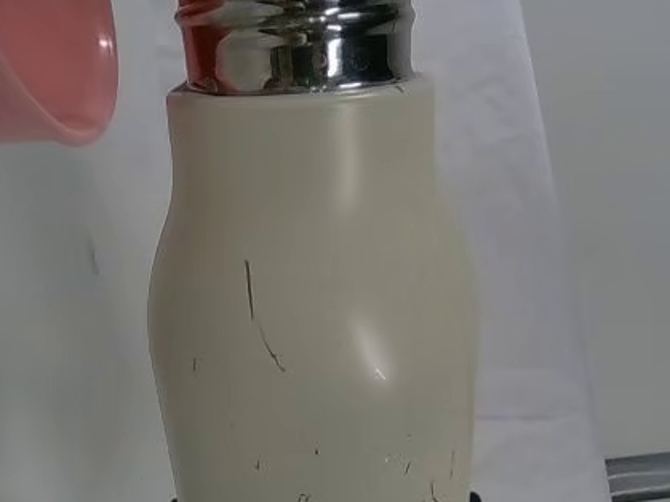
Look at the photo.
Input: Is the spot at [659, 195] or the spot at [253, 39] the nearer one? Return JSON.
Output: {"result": "spot at [253, 39]"}
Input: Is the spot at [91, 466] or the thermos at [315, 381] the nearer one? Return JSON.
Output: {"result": "thermos at [315, 381]"}
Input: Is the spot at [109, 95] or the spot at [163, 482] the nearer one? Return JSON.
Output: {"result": "spot at [109, 95]"}
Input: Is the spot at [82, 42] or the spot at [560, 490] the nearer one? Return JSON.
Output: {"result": "spot at [82, 42]"}
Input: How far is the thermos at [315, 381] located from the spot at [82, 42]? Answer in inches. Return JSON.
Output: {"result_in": 3.4}
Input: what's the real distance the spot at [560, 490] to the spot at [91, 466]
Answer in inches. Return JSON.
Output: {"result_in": 14.5}
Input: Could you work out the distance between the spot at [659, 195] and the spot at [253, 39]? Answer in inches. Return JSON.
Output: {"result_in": 25.8}
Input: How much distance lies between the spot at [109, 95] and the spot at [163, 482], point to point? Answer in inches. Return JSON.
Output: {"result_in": 10.9}
